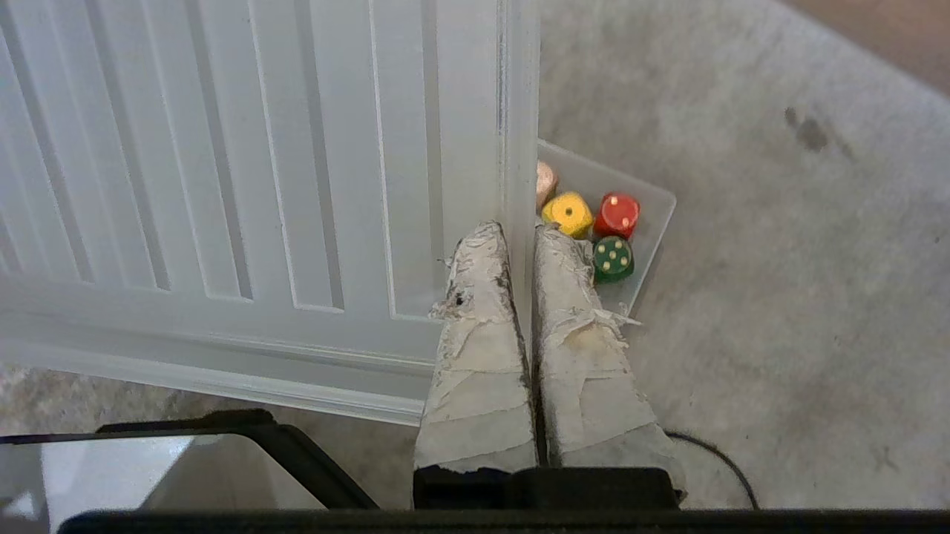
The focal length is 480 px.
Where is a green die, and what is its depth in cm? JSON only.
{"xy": [613, 258], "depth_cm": 58.6}
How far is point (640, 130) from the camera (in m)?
0.672
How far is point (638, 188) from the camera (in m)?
0.583
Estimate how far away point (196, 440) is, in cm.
37.3
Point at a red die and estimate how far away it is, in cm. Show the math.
Location: (617, 213)
Edge pixels: (611, 235), (626, 194)
Apparent size = sqrt((626 - 611)^2 + (235 - 194)^2) = 44 px
Actual size ≈ 5.5 cm
Distance from the camera = focal length * actual size / apparent size = 480 * 5.5 / 44 = 60.0 cm
